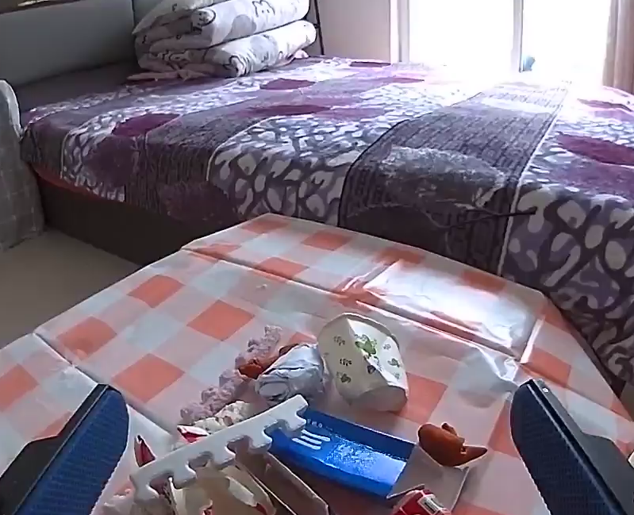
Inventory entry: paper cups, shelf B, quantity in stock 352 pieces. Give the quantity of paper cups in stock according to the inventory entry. The entry lists 352 pieces in stock.
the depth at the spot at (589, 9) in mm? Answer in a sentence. The spot at (589, 9) has a depth from the camera of 2024 mm.
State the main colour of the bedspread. The bedspread is mainly purple.
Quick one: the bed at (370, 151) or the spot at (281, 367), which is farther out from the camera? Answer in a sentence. Between the spot at (281, 367) and the bed at (370, 151), the more distant from the lens is the bed at (370, 151).
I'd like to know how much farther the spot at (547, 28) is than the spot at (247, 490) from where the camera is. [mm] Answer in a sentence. The depth of the spot at (547, 28) exceeds that of the spot at (247, 490) by 1938 mm.
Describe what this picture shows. A pile of small discarded items, including a paper cup and a blue box, sits on a covered table next to a bed, with two gripper jaws in the foreground.
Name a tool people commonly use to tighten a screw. a screwdriver
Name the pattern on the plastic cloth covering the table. checked squares
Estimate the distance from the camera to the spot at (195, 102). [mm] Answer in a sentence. In camera coordinates, the spot at (195, 102) has a depth of 1337 mm.
